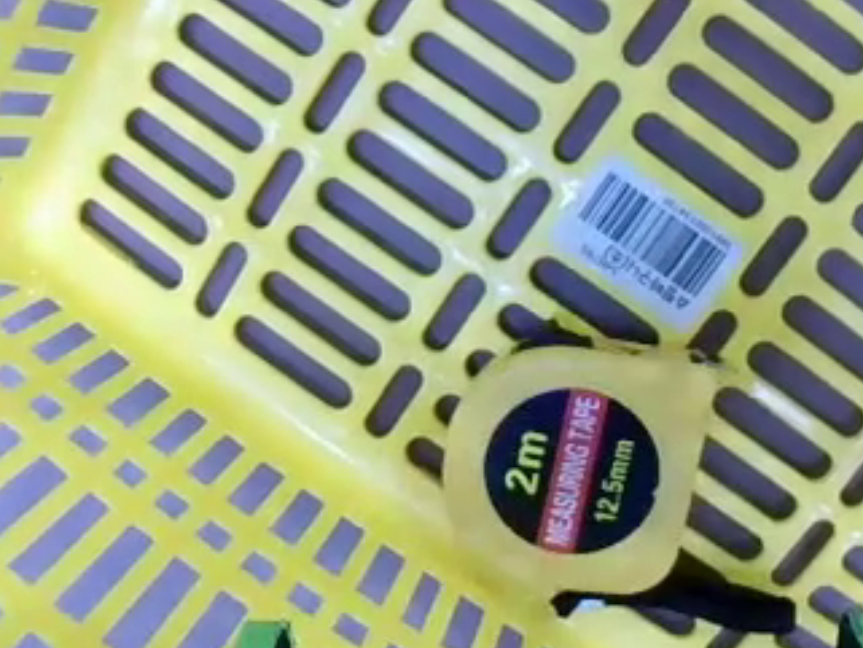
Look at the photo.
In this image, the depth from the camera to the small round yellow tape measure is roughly 21.6 centimetres.
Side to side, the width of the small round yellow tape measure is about 5.4 centimetres.
